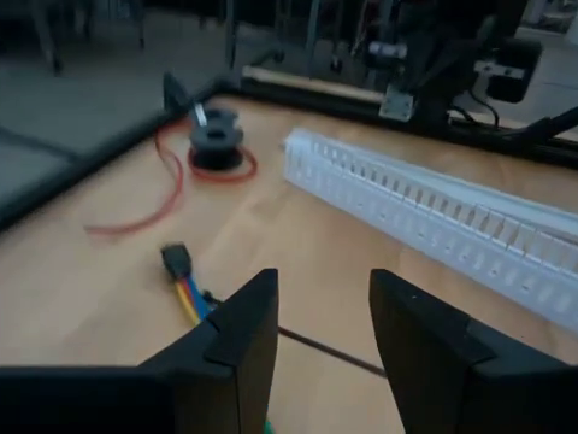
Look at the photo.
Input: Is the spot at pixel (323, 60) farther from the camera than the spot at pixel (485, 299), or is it the other way around?
Output: spot at pixel (323, 60)
Input: Is the spot at pixel (470, 64) farther from the camera than the spot at pixel (51, 133), or is it the other way around?
Output: spot at pixel (51, 133)
Input: Is the spot at pixel (58, 86) farther from the camera than the spot at pixel (349, 205), or is it the other way around?
Output: spot at pixel (58, 86)
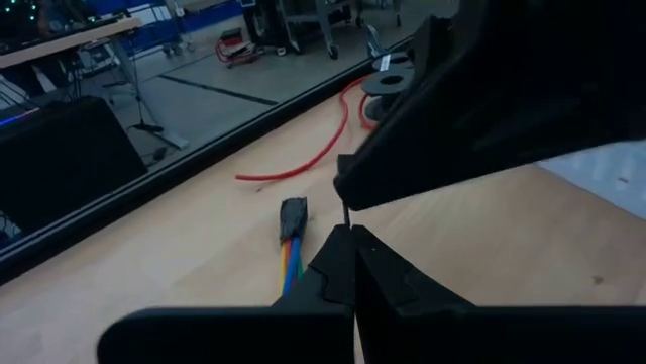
Input: Is the spot at pixel (516, 250) farther from the camera than the spot at pixel (280, 50), or is it the other way around?
Output: spot at pixel (280, 50)
Input: Is the spot at pixel (206, 128) farther from the camera than the spot at pixel (469, 23), or is it the other way around?
Output: spot at pixel (206, 128)
Input: Is the spot at pixel (340, 40) farther from the camera than the spot at pixel (174, 139), or is it the other way around?
Output: spot at pixel (340, 40)
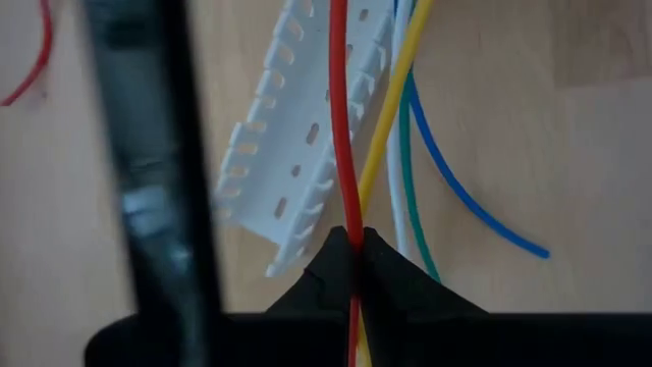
Input: Is the spot at pixel (413, 281) farther from the camera than the spot at pixel (59, 218), or is it the other way around?
Output: spot at pixel (59, 218)
Input: Is the spot at pixel (423, 189) farther from the camera than the spot at pixel (453, 303), or is it the other way around?
Output: spot at pixel (423, 189)
Input: Is the spot at pixel (247, 278) farther from the camera than the spot at pixel (521, 45), or is it the other way around?
Output: spot at pixel (247, 278)
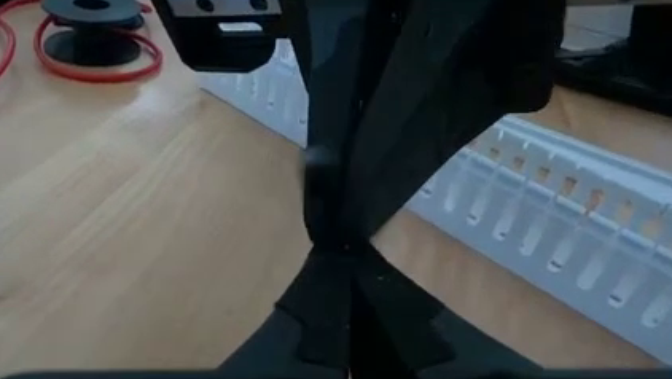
Input: Is the spot at pixel (491, 292) farther from the camera than the spot at pixel (319, 188), or is it the other way around?
Output: spot at pixel (491, 292)
Input: Is the spot at pixel (23, 109) farther from the camera than the spot at pixel (359, 136), or is it the other way around?
Output: spot at pixel (23, 109)
Input: Is the spot at pixel (392, 303) farther from the camera than the spot at pixel (531, 80), or is it the other way around?
Output: spot at pixel (531, 80)
